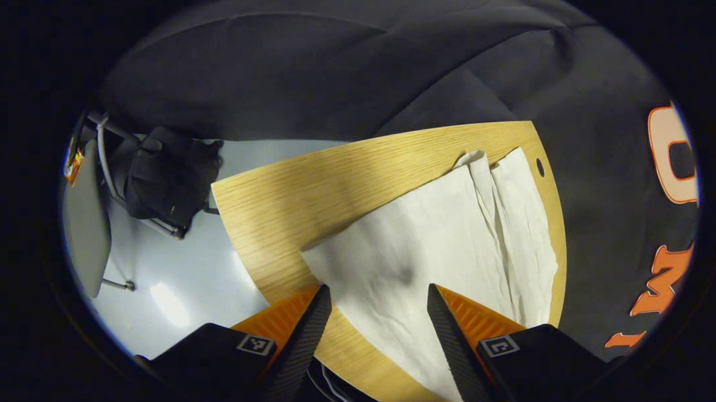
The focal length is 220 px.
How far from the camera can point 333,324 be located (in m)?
0.140

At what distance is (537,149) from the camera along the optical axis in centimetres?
39.0

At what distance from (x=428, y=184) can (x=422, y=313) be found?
0.468 feet

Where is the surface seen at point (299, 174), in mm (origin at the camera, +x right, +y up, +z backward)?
(-42, 21, -147)

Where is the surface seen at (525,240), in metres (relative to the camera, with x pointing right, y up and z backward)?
(0.288, -0.077, -0.277)

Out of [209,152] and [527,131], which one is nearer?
[527,131]

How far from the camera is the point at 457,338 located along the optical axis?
70 mm

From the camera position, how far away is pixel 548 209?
1.178 feet

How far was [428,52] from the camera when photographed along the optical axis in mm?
355

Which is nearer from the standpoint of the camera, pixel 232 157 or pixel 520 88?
pixel 520 88

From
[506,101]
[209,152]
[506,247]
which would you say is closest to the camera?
[506,247]

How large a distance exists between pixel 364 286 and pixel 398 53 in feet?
1.668

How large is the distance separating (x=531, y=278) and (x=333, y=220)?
0.395 meters

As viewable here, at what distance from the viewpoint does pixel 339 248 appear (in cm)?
15.1

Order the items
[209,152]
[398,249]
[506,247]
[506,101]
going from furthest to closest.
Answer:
1. [209,152]
2. [506,101]
3. [506,247]
4. [398,249]

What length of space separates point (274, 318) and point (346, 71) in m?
0.544

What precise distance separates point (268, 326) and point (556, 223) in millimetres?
659

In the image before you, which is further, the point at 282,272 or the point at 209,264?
the point at 209,264

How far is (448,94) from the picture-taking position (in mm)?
490

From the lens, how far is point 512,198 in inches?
10.67

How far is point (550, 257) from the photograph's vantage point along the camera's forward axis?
327mm

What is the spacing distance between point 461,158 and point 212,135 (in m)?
0.830

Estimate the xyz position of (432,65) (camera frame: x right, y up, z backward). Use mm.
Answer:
(171, 385, -401)
